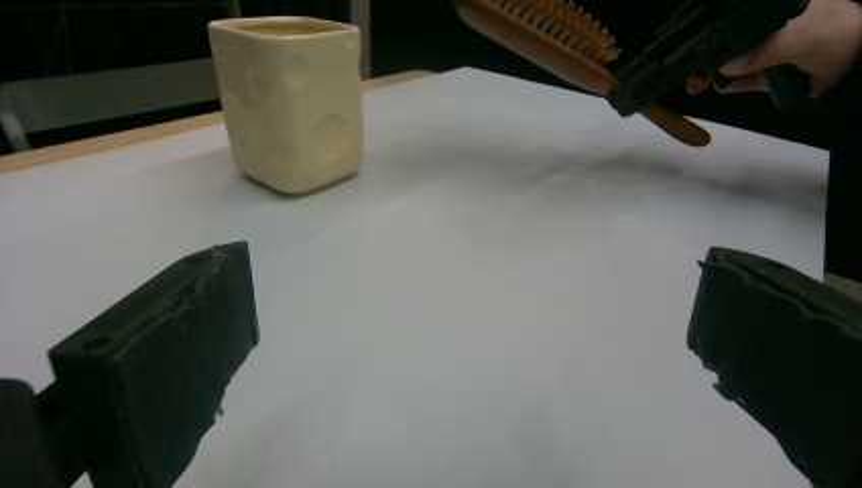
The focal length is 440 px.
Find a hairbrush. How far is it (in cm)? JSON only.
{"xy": [545, 29], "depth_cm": 32.6}
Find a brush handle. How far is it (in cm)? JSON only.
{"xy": [493, 23], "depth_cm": 32.1}
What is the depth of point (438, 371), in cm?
20.2
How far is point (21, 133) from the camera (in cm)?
131.6
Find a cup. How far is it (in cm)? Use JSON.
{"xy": [285, 57], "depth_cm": 26.9}
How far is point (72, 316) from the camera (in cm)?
21.4
